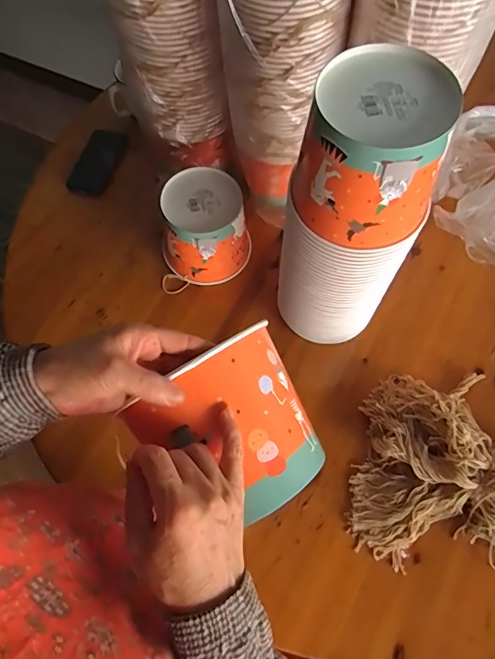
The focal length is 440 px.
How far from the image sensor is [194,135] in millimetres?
746

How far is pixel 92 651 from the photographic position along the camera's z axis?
24.0 centimetres

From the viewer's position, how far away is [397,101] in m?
0.403

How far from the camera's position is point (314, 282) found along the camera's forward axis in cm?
58.5

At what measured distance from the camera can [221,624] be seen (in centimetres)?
27.5

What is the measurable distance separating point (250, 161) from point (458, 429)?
0.528 m

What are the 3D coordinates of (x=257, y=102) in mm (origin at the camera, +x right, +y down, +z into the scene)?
(14, -322, 626)

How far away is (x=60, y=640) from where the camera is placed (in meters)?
0.236

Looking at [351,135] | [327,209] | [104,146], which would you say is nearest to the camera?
[351,135]

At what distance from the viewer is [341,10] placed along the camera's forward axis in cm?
53.6

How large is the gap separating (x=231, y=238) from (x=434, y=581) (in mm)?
582

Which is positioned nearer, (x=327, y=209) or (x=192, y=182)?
(x=327, y=209)

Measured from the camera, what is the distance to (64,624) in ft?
0.805

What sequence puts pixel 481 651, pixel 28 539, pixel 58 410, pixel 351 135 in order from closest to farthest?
pixel 28 539 → pixel 58 410 → pixel 351 135 → pixel 481 651

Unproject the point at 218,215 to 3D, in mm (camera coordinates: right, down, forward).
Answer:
(-47, -185, 714)

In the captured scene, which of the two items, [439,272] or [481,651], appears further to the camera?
[439,272]

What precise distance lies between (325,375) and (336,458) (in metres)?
0.133

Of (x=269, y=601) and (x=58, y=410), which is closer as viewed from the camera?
(x=58, y=410)

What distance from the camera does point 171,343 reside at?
34.2 cm

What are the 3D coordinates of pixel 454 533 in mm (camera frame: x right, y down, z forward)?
(291, 287, 622)

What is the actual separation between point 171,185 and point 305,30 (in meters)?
0.293

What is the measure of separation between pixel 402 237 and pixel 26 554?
442mm

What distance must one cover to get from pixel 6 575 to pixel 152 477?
92 millimetres
